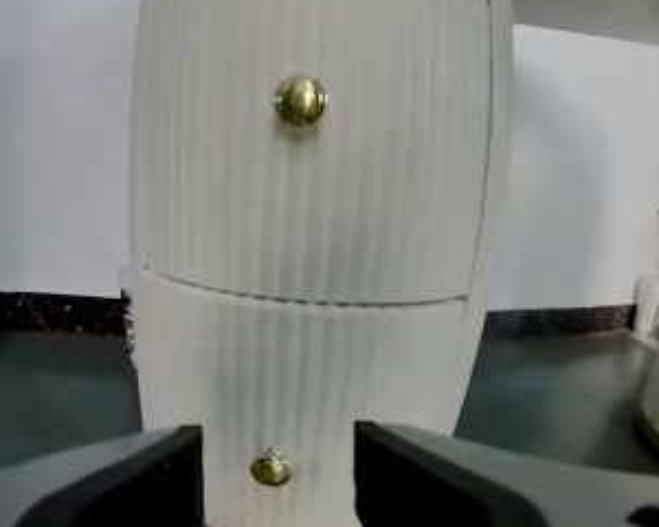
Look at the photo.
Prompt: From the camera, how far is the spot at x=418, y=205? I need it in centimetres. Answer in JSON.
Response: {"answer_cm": 20.0}

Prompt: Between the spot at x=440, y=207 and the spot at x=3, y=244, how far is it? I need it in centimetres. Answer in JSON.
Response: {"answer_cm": 78.8}

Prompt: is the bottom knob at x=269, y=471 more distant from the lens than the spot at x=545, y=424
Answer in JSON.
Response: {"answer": false}

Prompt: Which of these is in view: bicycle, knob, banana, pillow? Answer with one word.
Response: Knob

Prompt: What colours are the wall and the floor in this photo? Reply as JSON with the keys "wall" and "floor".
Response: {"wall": "white", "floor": "dark grey"}

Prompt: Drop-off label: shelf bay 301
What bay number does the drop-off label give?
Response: The drop-off label gives bay 301.

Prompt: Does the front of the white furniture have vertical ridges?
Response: Yes, its front is covered in vertical ridges.

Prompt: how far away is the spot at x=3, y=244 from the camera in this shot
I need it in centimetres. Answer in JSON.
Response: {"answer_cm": 48.9}

